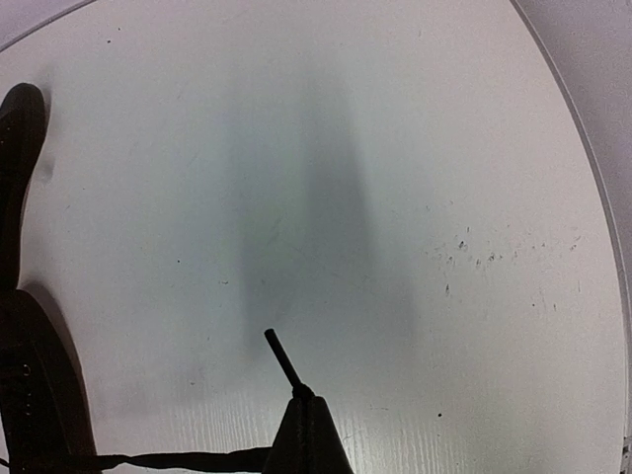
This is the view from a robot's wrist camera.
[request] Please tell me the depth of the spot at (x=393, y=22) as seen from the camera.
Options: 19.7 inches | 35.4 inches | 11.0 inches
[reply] 11.0 inches
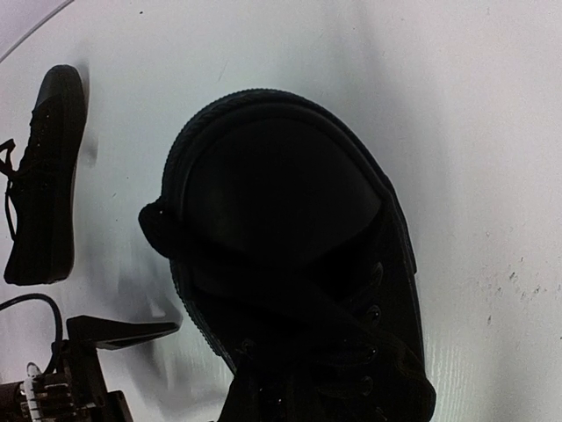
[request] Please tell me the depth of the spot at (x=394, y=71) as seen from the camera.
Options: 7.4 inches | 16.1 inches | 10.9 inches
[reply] 7.4 inches
